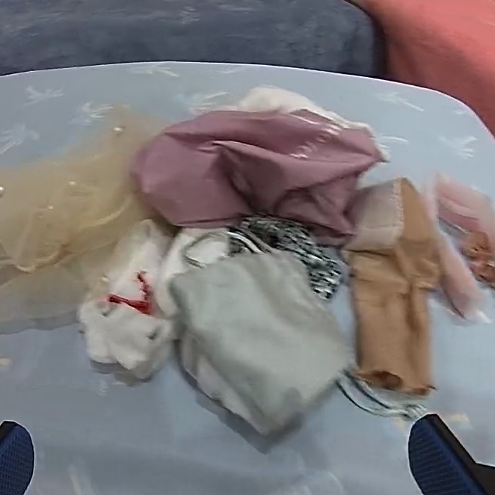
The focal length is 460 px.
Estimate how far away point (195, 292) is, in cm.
19.6
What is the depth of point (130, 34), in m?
0.547
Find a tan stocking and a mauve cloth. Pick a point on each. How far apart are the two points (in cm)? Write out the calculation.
Tan stocking: pixel (392, 280), depth ≈ 25.7 cm
Mauve cloth: pixel (257, 167), depth ≈ 22.6 cm
Gap in the image plane ≈ 9.9 cm
Depth gap = 25.7 - 22.6 = 3.1 cm
Total distance = √(gap in the image plane² + depth gap²) = √(9.9² + 3.1²) = 10.4 cm
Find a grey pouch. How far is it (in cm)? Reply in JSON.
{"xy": [257, 339], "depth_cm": 19.2}
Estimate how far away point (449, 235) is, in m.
0.306
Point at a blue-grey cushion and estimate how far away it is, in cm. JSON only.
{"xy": [152, 25], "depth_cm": 56.3}
